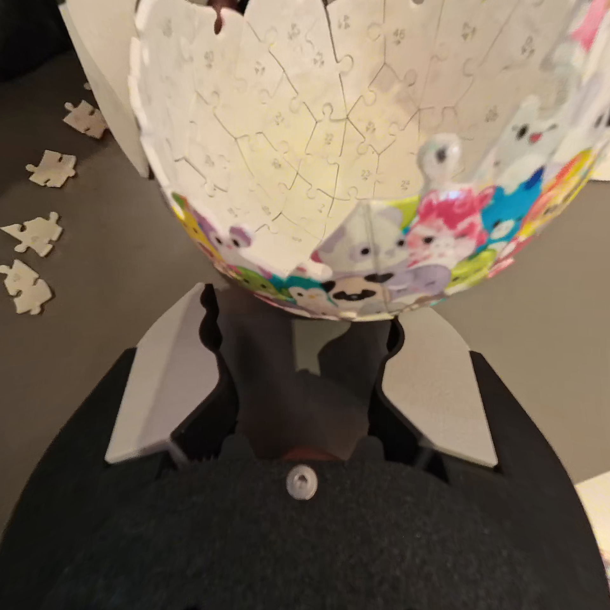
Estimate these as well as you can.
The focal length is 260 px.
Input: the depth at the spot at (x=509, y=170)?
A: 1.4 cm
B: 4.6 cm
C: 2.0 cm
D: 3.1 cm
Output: B
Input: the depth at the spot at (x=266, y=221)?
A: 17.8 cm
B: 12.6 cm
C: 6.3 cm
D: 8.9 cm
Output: D
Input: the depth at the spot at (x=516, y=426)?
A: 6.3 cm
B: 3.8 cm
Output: A
